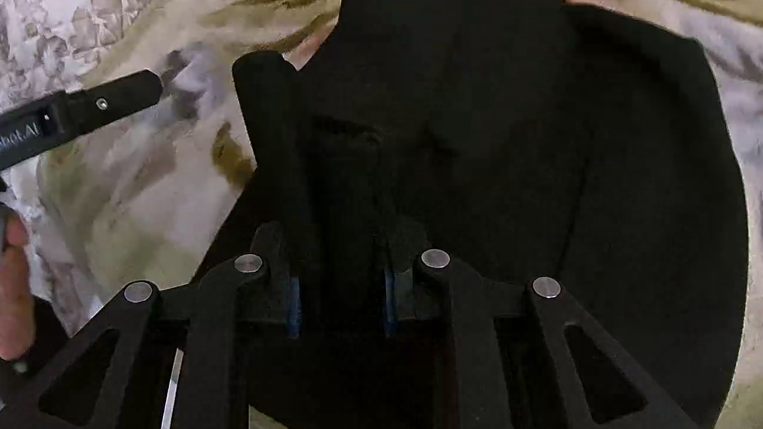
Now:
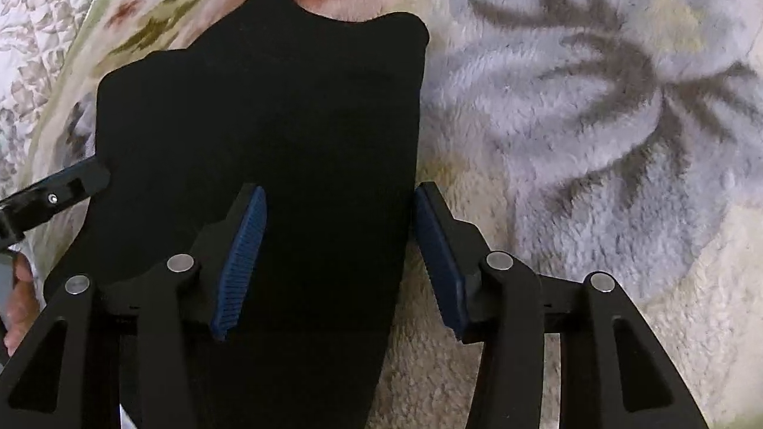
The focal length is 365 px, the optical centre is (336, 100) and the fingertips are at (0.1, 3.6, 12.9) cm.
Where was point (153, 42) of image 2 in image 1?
[309, 3]
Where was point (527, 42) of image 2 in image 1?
[741, 88]
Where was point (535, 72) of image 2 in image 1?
[753, 110]
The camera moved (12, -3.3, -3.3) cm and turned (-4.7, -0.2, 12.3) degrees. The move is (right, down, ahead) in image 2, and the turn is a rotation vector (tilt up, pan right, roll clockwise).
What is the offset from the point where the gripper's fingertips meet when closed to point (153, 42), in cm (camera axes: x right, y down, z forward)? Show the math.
Match in image 1: (309, 3)
Lens distortion: too large to triangulate
Estimated depth ≈ 27.1 cm
Right of the camera ≈ -15.2 cm
Down from the camera ≈ -4.8 cm
Offset = (right, down, depth) - fingertips = (-15.2, -4.8, 27.1) - (0.1, 3.6, 12.9) = (-15.3, -8.4, 14.2) cm
Would the fingertips close on that exact spot? no
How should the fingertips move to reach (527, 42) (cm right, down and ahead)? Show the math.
Match in image 1: (741, 88)
Lens distortion: too large to triangulate
Estimated depth ≈ 11.7 cm
Right of the camera ≈ 6.8 cm
Down from the camera ≈ -2.1 cm
Offset = (right, down, depth) - fingertips = (6.8, -2.1, 11.7) - (0.1, 3.6, 12.9) = (6.7, -5.7, -1.2) cm
Would the fingertips close on that exact spot? no
